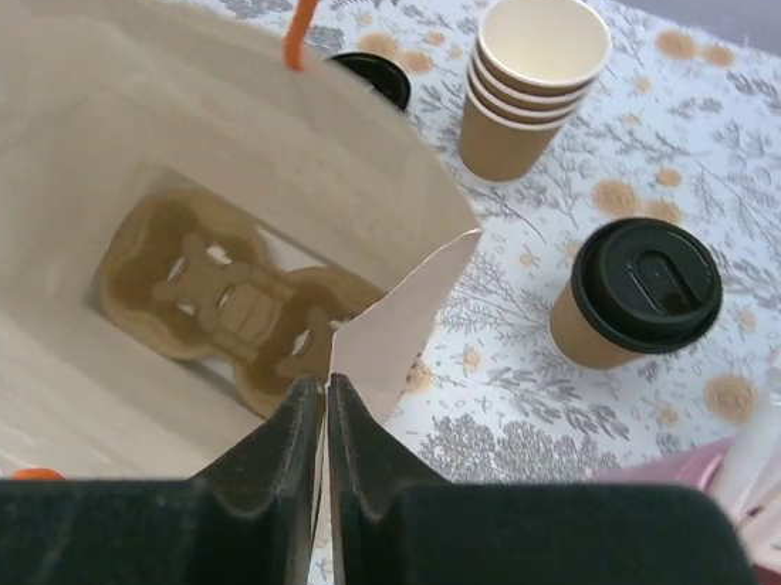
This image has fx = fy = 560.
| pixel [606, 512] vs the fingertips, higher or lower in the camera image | lower |
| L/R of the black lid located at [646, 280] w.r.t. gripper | right |
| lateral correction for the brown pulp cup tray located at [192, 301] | left |
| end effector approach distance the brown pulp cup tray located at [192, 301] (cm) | 11.4 |
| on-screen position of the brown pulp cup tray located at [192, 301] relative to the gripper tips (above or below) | above |
